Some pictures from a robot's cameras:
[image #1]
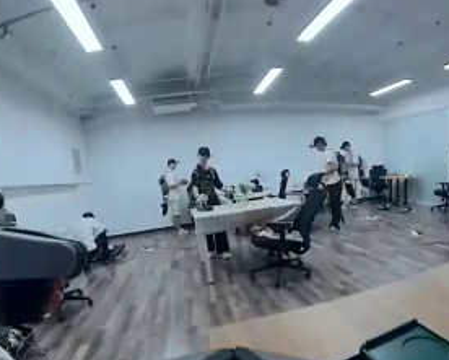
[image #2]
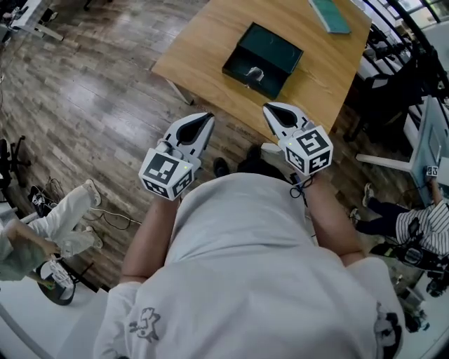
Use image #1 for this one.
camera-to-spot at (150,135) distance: 5.53 m
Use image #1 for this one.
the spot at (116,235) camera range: 5.38 m
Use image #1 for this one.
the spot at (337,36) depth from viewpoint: 4.09 m
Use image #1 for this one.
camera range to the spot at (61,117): 4.36 m
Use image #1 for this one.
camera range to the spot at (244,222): 2.59 m
